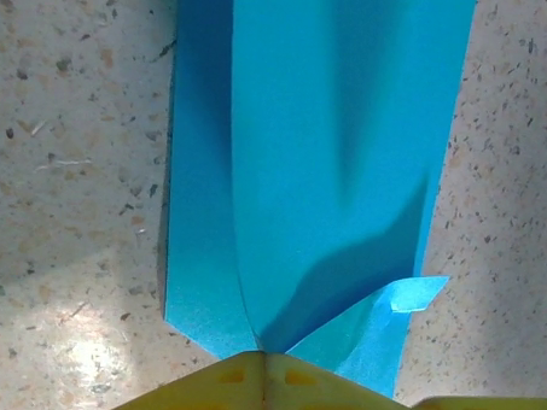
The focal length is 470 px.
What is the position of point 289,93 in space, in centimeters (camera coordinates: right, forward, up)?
(0.4, 11.6, 2.8)

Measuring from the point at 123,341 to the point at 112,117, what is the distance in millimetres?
55

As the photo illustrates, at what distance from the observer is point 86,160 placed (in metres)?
0.095

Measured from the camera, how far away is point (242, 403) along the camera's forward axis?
2.77 inches

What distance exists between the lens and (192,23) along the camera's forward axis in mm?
98

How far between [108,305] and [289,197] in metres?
0.053

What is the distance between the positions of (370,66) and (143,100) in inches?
2.51

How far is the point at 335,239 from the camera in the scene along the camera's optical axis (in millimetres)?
139

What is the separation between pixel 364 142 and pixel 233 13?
0.176 ft

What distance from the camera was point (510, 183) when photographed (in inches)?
7.43

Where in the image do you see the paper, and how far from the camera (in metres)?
[318,123], 0.124 metres

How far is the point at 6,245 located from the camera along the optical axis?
9.2cm

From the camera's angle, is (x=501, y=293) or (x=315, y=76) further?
(x=501, y=293)

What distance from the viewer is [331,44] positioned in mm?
119

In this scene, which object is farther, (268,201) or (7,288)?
(268,201)

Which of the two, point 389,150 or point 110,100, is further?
point 389,150

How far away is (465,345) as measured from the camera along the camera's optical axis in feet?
0.696

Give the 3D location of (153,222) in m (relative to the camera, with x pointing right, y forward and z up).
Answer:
(-0.028, 0.108, -0.004)
